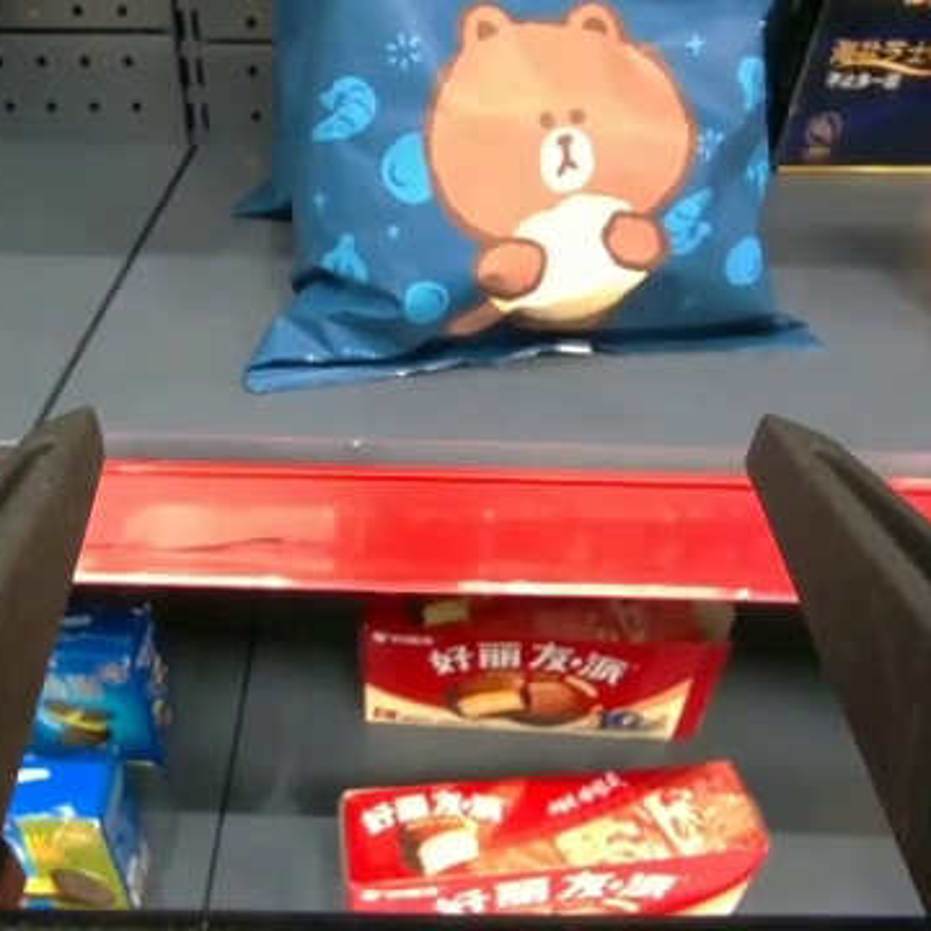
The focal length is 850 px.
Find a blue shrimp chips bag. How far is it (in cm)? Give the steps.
Position in the image: (534, 164)
Endpoints: (293, 196), (767, 155)
Apparent span = √((767 − 293)² + (196 − 155)²) = 476 px
True span ≈ 15.8 cm
Depth = focal length × true span / apparent span = 850 × 15.8 / 476 = 28.2 cm
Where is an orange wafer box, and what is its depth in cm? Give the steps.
Position in the image: (637, 841)
Endpoints: (342, 839), (766, 839)
Apparent span = 766 − 342 = 424 px
True span ≈ 24.3 cm
Depth = focal length × true span / apparent span = 850 × 24.3 / 424 = 48.7 cm
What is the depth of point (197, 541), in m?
0.275
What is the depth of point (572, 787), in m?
0.516
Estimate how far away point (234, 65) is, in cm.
47.4
